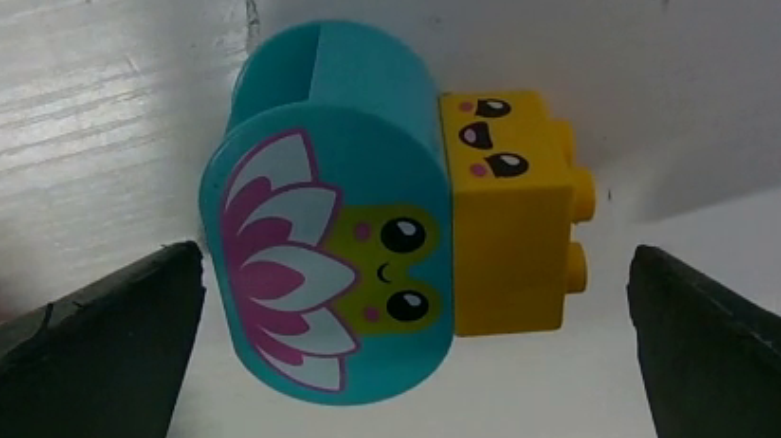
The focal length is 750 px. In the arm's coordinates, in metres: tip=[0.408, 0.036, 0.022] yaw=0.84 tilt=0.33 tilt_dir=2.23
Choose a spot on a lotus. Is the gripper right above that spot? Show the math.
Lotus: pixel (319, 230)
Spot straight below the gripper: (413, 262)
Error right in the image ≈ -0.014 m
Error up in the image ≈ 0.026 m
Image right, in the arm's axes = (cos(yaw), sin(yaw)) = (cos(0.84), sin(0.84)) = (0.667, 0.745)
Image up, in the arm's axes = (-sin(yaw), cos(yaw)) = (-0.745, 0.667)
Move = error right · image right + error up · image up = -0.014 · (0.667, 0.745) + 0.026 · (-0.745, 0.667) = (-0.029, 0.007) m
Goal = tip + move = (0.408, 0.036) + (-0.029, 0.007) = (0.379, 0.043) m
Length of the move = √((-0.029)² + 0.007²) = 0.030 m
Lined up (within 0.02 m)? 0.030 ≥ 0.02, so no
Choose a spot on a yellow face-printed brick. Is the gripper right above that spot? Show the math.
Yellow face-printed brick: pixel (512, 203)
Spot straight below the gripper: (413, 262)
Error right in the image ≈ 0.016 m
Error up in the image ≈ 0.029 m
Image right, in the arm's axes = (cos(yaw), sin(yaw)) = (cos(0.84), sin(0.84)) = (0.667, 0.745)
Image up, in the arm's axes = (-sin(yaw), cos(yaw)) = (-0.745, 0.667)
Move = error right · image right + error up · image up = 0.016 · (0.667, 0.745) + 0.029 · (-0.745, 0.667) = (-0.011, 0.031) m
Goal = tip + move = (0.408, 0.036) + (-0.011, 0.031) = (0.397, 0.067) m
Length of the move = √((-0.011)² + 0.031²) = 0.033 m
Lined up (within 0.02 m)? 0.033 ≥ 0.02, so no
